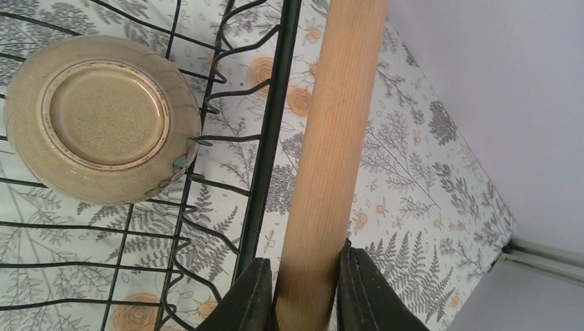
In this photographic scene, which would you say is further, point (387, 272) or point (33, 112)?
point (387, 272)

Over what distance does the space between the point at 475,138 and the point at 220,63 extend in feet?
1.043

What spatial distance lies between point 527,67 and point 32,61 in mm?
369

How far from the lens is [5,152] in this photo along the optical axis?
8.39 inches

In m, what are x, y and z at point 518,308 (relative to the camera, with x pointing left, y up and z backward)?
(-0.290, -0.181, -0.377)

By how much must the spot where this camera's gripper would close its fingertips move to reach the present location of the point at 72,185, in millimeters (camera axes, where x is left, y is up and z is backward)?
(122, 25, -65)

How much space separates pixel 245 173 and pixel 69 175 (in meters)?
0.141

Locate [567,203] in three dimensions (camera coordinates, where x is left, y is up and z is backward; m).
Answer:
(-0.312, -0.040, -0.332)

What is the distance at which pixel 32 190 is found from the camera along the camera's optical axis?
0.219 meters

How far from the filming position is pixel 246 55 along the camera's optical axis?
27.5 centimetres

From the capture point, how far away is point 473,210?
0.385 metres

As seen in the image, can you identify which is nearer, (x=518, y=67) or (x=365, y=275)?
(x=365, y=275)

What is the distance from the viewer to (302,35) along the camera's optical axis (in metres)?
0.295

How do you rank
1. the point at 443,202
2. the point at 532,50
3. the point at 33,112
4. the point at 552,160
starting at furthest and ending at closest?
the point at 443,202 → the point at 552,160 → the point at 532,50 → the point at 33,112

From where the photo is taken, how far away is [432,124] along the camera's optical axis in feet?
1.173

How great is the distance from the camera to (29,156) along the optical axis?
0.513 ft

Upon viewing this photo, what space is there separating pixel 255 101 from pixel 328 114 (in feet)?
0.683

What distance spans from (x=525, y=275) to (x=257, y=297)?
1.575 ft

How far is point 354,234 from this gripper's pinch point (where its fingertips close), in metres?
0.236

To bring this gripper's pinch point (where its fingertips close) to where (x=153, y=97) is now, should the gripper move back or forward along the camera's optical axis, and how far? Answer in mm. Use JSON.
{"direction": "forward", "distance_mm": 71}

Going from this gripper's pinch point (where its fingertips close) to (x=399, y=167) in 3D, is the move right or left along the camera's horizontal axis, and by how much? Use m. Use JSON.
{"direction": "right", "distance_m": 0.120}

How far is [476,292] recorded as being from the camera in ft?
1.351

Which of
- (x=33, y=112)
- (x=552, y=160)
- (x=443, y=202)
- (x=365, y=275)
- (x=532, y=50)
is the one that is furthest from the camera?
(x=443, y=202)

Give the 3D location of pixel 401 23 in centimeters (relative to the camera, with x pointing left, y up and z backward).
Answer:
(-12.2, 16.2, -32.9)

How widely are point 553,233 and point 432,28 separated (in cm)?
31.0

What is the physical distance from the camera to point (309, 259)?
82mm
